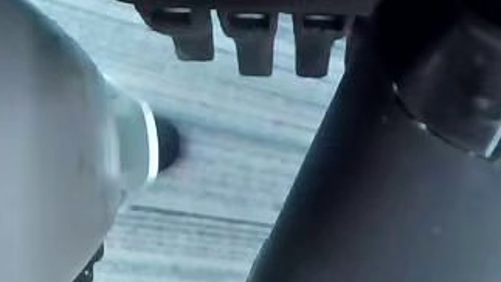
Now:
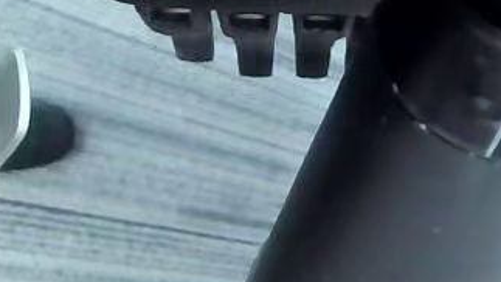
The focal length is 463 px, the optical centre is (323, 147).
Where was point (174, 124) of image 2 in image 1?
[264, 128]
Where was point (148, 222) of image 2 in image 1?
[247, 220]
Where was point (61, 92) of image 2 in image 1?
[166, 104]
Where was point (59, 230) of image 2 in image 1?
[173, 230]
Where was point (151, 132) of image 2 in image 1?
[244, 136]
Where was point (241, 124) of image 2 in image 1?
hidden
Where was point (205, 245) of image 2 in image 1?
hidden
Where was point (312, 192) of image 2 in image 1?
on the gripper
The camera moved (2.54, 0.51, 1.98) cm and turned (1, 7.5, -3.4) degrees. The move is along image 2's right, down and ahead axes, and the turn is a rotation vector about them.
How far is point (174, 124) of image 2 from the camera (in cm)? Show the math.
Match in image 1: (264, 128)
Lens distortion: small
With the camera's turn undone = (264, 128) rotated by (-1, -7.5, 3.4) degrees = (202, 130)
Parallax in x = 202 - 174 = 28 px
Pixels from centre = 202 - 323 = -121 px
Depth = (focal length * move right - pixels from centre * move ahead) / parallax = (463 * 2.54 - (-121) * 1.98) / 28 = (1176.02 - (-239.58)) / 28 = 1415.6 / 28 = 50.6 cm
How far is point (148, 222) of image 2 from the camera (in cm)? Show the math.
Match in image 1: (247, 220)
Lens distortion: small
With the camera's turn undone = (247, 220) rotated by (-1, -7.5, 3.4) degrees = (178, 224)
Parallax in x = 178 - 148 = 30 px
Pixels from centre = 178 - 323 = -145 px
Depth = (focal length * move right - pixels from centre * move ahead) / parallax = (463 * 2.54 - (-145) * 1.98) / 30 = (1176.02 - (-287.1)) / 30 = 1463.12 / 30 = 48.8 cm
